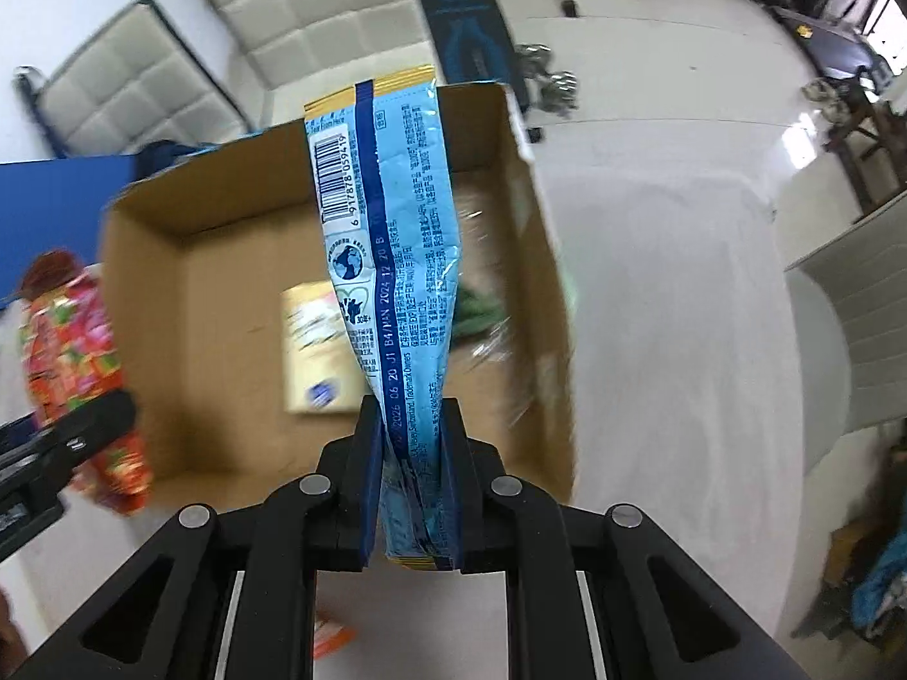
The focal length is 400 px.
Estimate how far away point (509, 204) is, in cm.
28.7
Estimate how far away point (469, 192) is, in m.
0.315
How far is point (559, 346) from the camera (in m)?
0.201
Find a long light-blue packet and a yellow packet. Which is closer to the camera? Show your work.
Long light-blue packet: at (393, 257), depth: about 10.6 cm
Yellow packet: at (313, 353), depth: about 27.8 cm
Depths: 10.6 < 27.8
Answer: long light-blue packet
